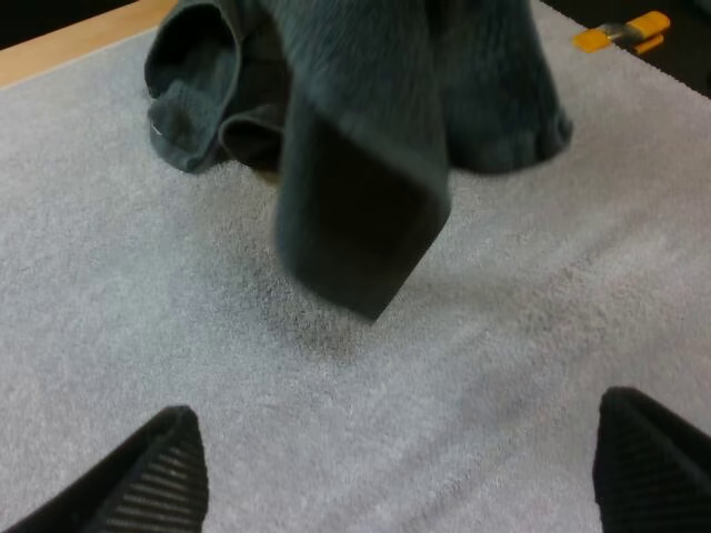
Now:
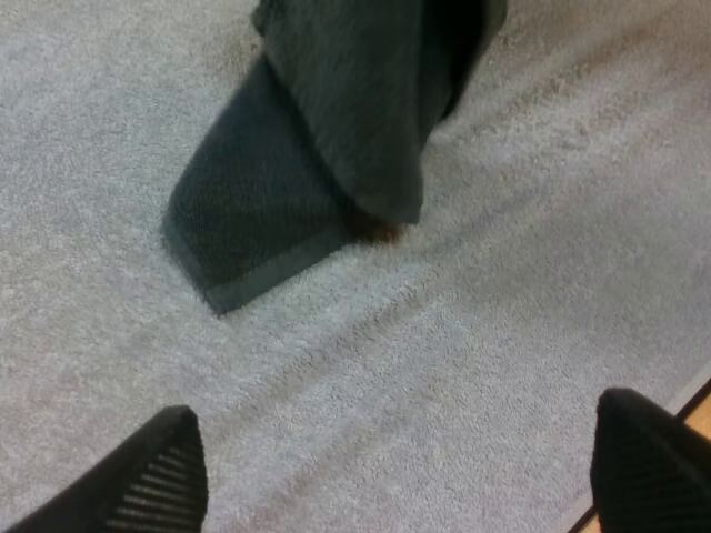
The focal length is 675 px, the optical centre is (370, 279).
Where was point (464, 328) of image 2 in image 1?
[512, 517]
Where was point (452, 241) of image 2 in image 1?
[490, 430]
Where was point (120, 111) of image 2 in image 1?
[185, 337]
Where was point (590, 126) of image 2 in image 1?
[608, 307]
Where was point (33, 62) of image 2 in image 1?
[111, 302]
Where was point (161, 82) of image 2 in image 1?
[220, 308]
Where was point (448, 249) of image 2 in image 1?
[487, 438]
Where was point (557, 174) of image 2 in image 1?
[582, 356]
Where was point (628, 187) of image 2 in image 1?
[652, 362]
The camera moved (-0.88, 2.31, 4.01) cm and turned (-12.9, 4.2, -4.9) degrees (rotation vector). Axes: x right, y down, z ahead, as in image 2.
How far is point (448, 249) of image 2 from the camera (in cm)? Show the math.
Match in image 1: (487, 438)
Lens distortion: small
Without the rotation = (487, 438) rotated by (12.9, -4.2, 4.9) degrees = (427, 289)
Parallax in y = 289 - 249 = 40 px
Pixels from centre = 289 - 279 = 10 px
Depth = (focal length · move down - pixels from centre · move ahead) / parallax = (675 · 2.31 - 10 · 4.01) / 40 = (1559.25 - 40.1) / 40 = 1519.15 / 40 = 38.0 cm
